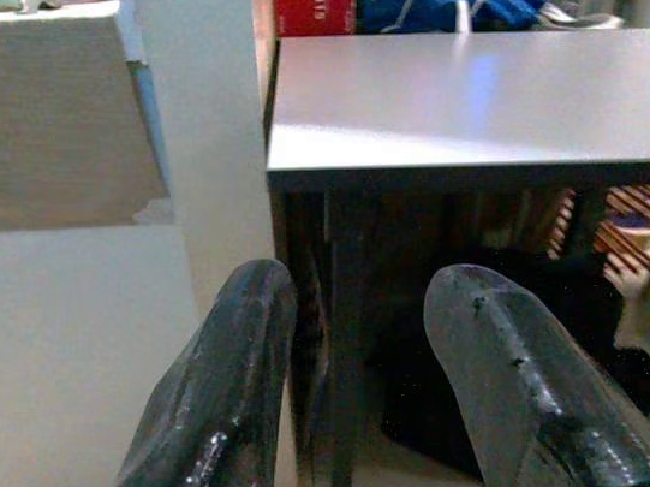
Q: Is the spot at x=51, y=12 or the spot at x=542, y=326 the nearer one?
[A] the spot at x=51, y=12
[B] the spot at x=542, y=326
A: [B]
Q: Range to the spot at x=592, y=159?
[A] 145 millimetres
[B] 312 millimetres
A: [B]
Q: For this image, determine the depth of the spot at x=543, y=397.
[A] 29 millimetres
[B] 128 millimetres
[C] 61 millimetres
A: [C]
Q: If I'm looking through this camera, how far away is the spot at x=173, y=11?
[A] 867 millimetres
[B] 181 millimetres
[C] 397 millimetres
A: [C]
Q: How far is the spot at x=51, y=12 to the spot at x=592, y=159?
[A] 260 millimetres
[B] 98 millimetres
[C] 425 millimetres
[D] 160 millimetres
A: [C]
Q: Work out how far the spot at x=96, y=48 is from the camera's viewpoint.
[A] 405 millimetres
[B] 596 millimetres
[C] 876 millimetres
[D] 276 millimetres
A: [A]
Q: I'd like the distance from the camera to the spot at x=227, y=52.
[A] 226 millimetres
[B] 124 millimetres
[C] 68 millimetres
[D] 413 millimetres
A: [D]
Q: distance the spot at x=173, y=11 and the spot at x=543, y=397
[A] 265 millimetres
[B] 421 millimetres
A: [B]
